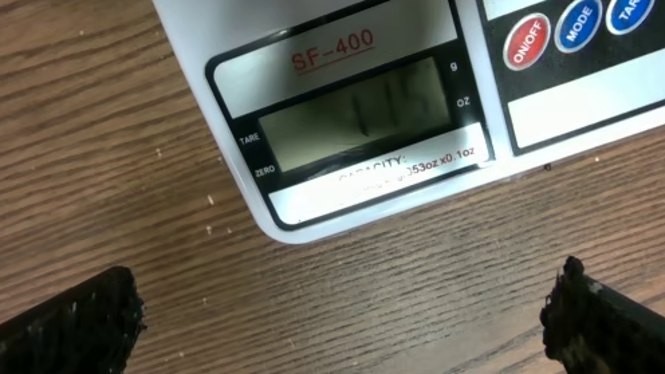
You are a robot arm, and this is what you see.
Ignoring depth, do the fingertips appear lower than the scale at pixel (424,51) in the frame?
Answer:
yes
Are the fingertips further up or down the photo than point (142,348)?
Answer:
up
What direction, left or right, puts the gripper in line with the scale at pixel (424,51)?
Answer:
right
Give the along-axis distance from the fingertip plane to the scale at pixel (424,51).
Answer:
44 mm
